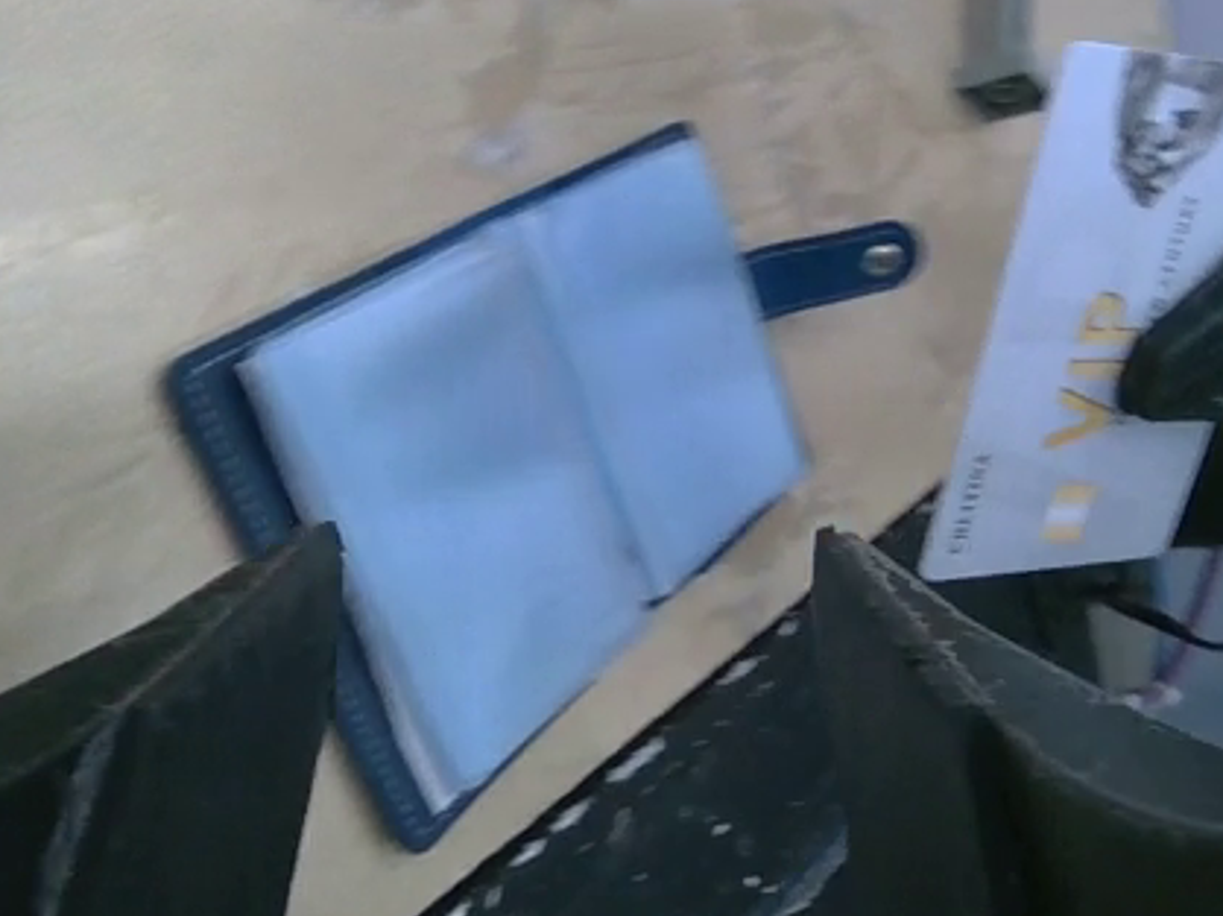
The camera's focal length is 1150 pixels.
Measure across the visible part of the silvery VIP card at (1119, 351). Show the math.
True span: about 8.4 cm
Opposite edges: (1060, 566), (1201, 61)
Span in pixels = sqrt((1201 - 1060)^2 + (566 - 61)^2) = 524 px
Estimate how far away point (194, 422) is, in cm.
19.1
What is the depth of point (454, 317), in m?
0.229
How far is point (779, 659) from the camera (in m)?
0.310
